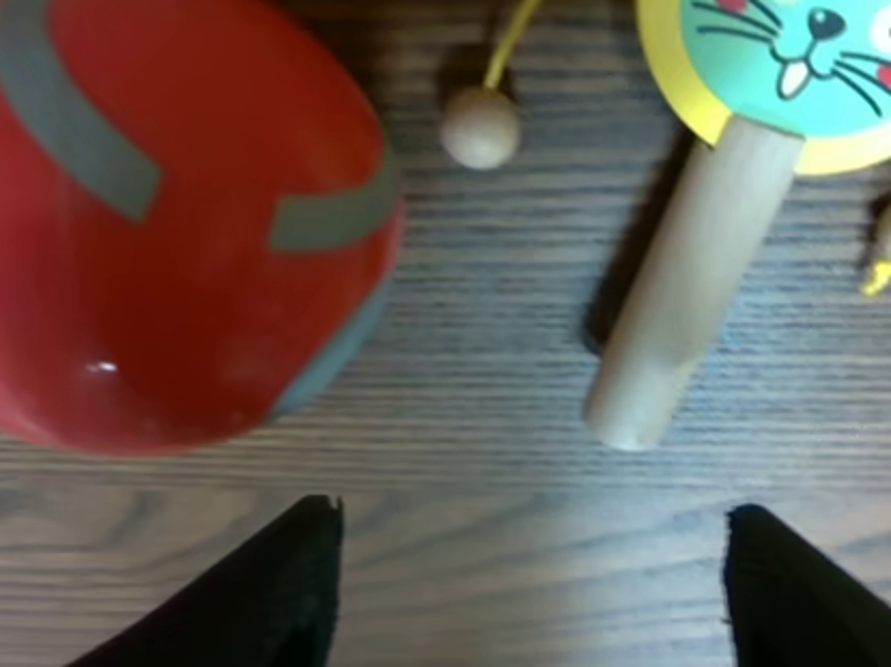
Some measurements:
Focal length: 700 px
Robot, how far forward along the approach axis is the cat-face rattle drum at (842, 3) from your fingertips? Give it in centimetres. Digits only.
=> 2.3
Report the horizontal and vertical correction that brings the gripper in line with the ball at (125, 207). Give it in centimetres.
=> 3.6 to the left, 5.1 up
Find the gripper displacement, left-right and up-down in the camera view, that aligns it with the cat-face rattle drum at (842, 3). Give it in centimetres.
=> 3.9 to the right, 6.5 up
